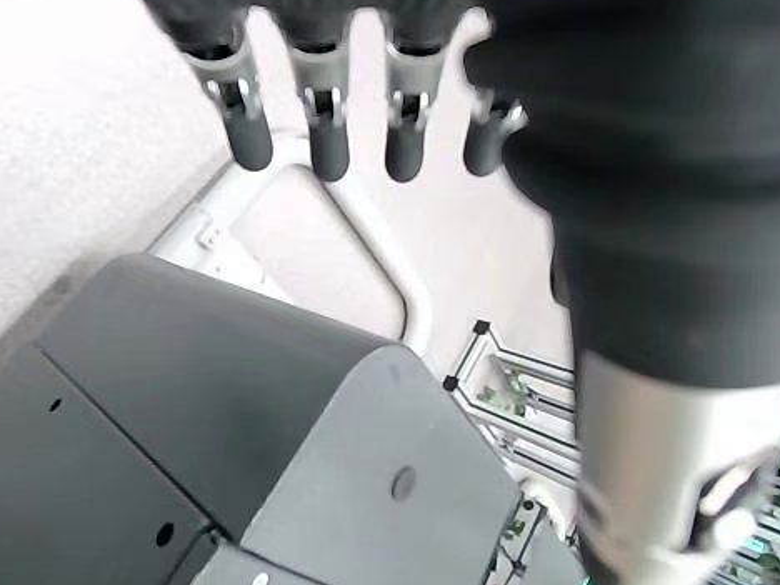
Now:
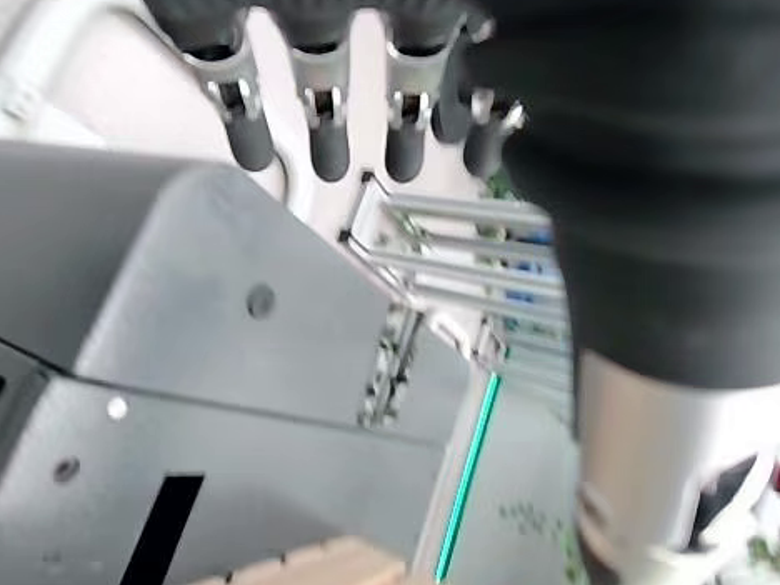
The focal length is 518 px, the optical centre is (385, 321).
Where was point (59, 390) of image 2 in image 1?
[221, 558]
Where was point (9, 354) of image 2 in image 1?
[183, 503]
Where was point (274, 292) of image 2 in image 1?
[416, 474]
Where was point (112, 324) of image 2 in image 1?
[281, 497]
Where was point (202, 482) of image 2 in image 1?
out of view
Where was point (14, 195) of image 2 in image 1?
[212, 341]
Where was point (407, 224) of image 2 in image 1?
[515, 382]
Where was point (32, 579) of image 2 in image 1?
out of view
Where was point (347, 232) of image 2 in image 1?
[453, 379]
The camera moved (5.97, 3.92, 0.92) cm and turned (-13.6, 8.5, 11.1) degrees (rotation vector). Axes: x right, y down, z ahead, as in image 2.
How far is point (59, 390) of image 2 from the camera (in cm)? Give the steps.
In image 1: (221, 558)
Lens distortion: small
With the camera's turn undone = (221, 558) rotated by (13.6, -8.5, -11.1) degrees = (187, 463)
Parallax in x = 187 − 59 = 128 px
Pixels from centre = 187 − 385 = -198 px
Depth = (focal length × move right − pixels from centre × move ahead) / parallax = (518 × 5.97 − (-198) × 0.92) / 128 = (3092.46 − (-182.16)) / 128 = 3274.62 / 128 = 25.6 cm
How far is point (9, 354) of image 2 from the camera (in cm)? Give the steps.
In image 1: (183, 503)
Lens distortion: small
With the camera's turn undone = (183, 503) rotated by (13.6, -8.5, -11.1) degrees = (133, 423)
Parallax in x = 133 − 9 = 124 px
Pixels from centre = 133 − 385 = -252 px
Depth = (focal length × move right − pixels from centre × move ahead) / parallax = (518 × 5.97 − (-252) × 0.92) / 124 = (3092.46 − (-231.84)) / 124 = 3324.3 / 124 = 26.8 cm
